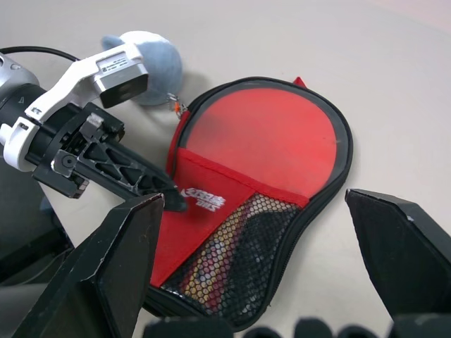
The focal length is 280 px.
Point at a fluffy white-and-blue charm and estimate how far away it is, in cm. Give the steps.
Location: (162, 56)
Opposite edges: (130, 32), (167, 95)
Apparent size = sqrt((167 - 130)^2 + (95 - 32)^2) = 73 px
Real size ≈ 7.6 cm
Depth = focal length * real size / apparent size = 280 * 7.6 / 73 = 29.2 cm
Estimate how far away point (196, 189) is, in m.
0.255
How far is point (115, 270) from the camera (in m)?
0.064
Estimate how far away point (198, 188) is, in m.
0.255
